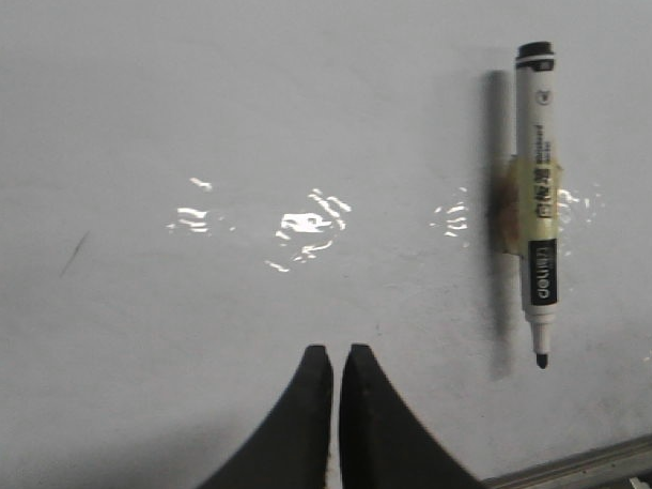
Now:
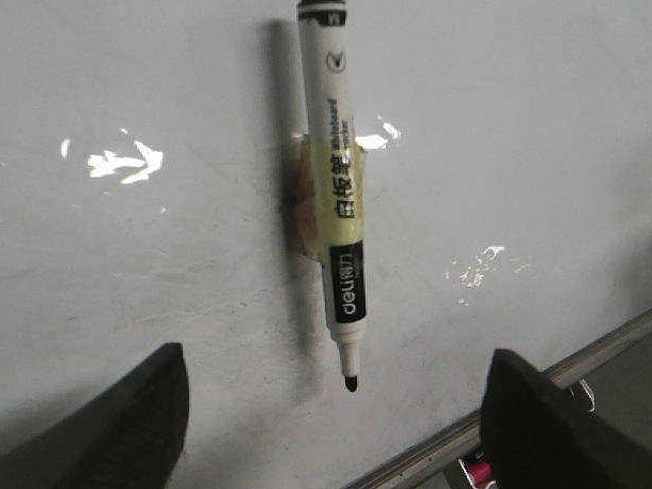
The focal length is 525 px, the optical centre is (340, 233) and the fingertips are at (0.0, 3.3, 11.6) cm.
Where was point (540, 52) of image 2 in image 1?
out of view
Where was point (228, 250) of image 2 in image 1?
[447, 243]
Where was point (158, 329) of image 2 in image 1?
[396, 294]
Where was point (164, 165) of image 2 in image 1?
[408, 175]
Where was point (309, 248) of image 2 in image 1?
[510, 245]
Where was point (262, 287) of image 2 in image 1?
[470, 275]
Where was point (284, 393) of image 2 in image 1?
[482, 367]
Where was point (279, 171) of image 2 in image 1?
[488, 185]
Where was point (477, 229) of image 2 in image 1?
out of view
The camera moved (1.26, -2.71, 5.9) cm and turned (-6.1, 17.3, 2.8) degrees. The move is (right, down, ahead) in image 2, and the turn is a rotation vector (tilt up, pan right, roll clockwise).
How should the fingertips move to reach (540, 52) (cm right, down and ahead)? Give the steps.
Same point in image 1: out of view, so can't triangulate
Estimated depth ~ 26.5 cm
Right of the camera ~ 10.0 cm
Down from the camera ~ -9.0 cm
Offset = (right, down, depth) - fingertips = (10.0, -9.0, 26.5) - (0.0, 3.3, 11.6) = (10.0, -12.3, 14.9) cm
Between the fingers? no
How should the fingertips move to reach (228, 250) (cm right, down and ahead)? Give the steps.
Same point in image 1: (447, 243)
Lens distortion: small
Corrected for the turn = (447, 243) rotated by (6.1, -17.3, -2.8) degrees = (286, 186)
Disparity in y = 186 - 250 = -64 px
Pixels from centre = 186 - 233 = -47 px
Depth = (focal length * move down - pixels from centre * move ahead) / disparity = (525 * (-2.71) - (-47) * 5.9) / (-64) = (-1422.75 - (-277.3)) / (-64) = -1145.45 / (-64) = 17.9 cm
Right of the camera = (x - centre x) * depth / focal length = (228 - 340) * 17.9 / 525 = -3.8 cm
Down from the camera = (y - centre y) * depth / focal length = (250 - 233) * 17.9 / 525 = 0.6 cm
Offset = (right, down, depth) - fingertips = (-3.8, 0.6, 17.9) - (0.0, 3.3, 11.6) = (-3.8, -2.7, 6.3) cm
Between the fingers? no
